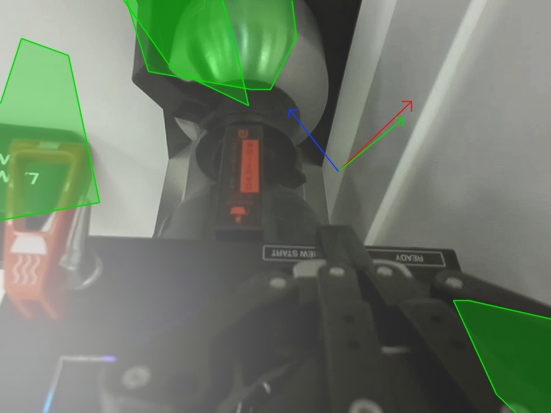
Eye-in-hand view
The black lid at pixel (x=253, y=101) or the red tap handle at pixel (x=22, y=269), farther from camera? black lid
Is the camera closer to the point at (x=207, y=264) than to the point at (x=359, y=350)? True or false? False.
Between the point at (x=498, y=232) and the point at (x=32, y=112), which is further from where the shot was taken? point at (x=32, y=112)
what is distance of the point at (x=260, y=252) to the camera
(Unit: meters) 0.210
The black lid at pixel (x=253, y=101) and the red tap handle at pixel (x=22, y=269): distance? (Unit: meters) 0.256
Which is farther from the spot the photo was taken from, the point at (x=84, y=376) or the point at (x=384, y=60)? point at (x=384, y=60)
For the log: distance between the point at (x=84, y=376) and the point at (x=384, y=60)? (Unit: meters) 0.457
